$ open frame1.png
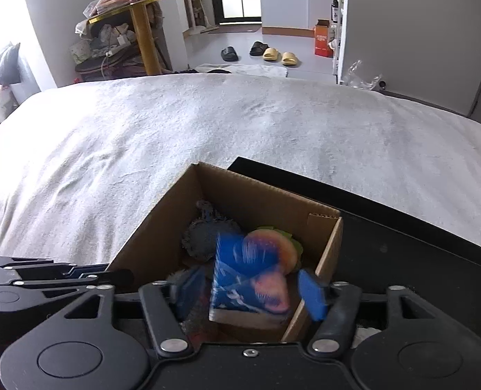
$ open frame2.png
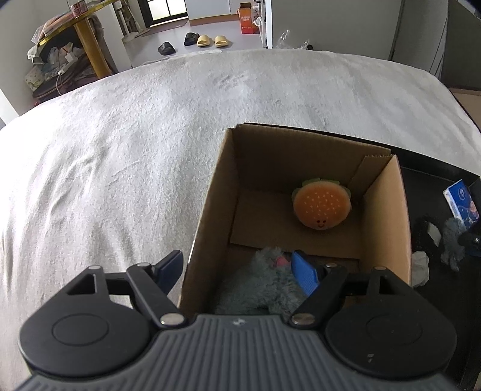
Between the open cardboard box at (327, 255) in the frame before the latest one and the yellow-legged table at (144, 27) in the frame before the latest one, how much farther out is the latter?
71.4 cm
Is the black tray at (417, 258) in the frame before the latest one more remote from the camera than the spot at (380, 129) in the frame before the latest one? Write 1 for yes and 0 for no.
0
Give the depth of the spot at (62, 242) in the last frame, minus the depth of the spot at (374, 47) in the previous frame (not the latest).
-78.6 cm
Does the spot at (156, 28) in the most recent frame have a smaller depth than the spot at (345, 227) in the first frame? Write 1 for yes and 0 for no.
0
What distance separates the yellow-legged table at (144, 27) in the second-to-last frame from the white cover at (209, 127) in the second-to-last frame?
81.8 cm
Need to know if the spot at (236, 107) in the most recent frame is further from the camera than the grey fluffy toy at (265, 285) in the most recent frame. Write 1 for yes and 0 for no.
1
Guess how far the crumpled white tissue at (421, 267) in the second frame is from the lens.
16.4 cm
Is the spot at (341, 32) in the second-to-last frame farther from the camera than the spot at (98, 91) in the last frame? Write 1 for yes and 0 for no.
1
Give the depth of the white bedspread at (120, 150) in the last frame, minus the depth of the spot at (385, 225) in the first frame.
5.9 cm
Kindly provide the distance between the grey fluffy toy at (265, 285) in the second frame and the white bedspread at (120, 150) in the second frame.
31.7 cm
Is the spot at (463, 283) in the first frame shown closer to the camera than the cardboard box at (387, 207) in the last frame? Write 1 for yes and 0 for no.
0
